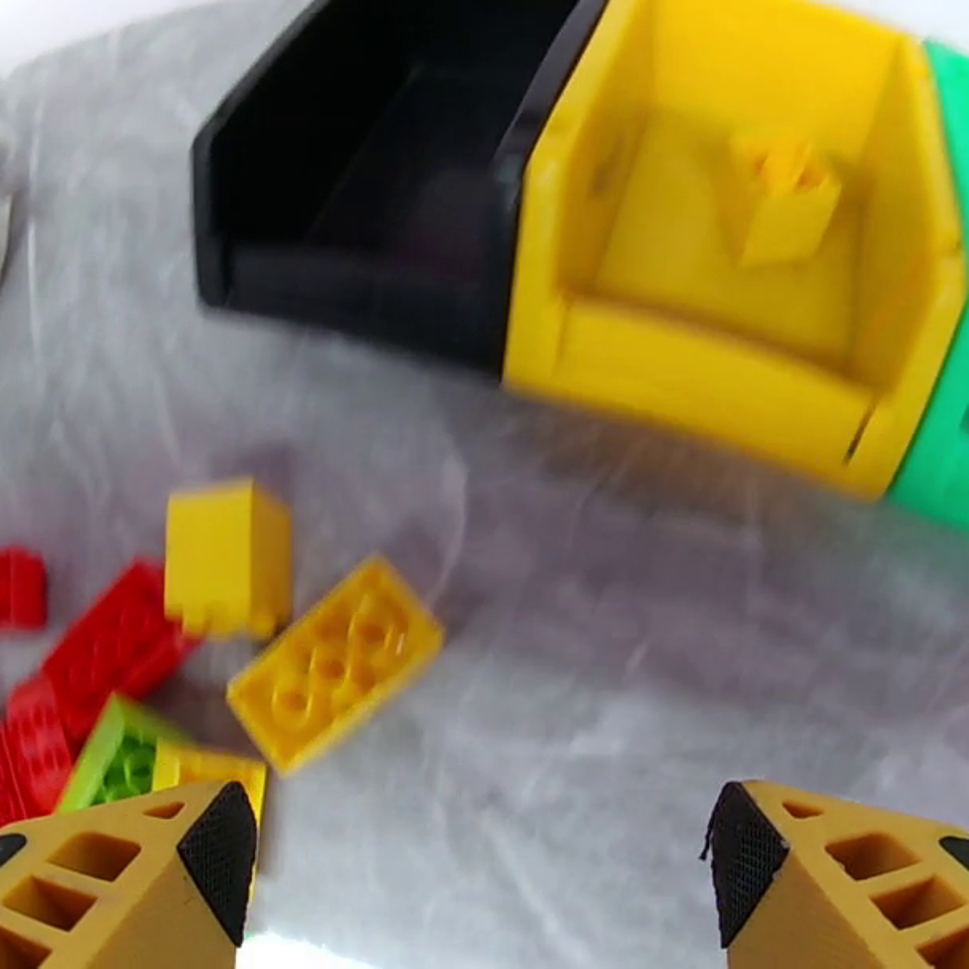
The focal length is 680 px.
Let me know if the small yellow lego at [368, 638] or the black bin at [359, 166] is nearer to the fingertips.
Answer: small yellow lego
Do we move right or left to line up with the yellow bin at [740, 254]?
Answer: right
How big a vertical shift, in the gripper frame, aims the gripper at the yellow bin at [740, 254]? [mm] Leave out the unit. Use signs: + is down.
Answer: -60
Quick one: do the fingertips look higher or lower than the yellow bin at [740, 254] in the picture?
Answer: lower
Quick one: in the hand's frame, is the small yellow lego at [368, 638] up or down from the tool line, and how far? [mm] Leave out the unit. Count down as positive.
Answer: 43
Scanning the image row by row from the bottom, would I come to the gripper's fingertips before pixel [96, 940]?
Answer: no
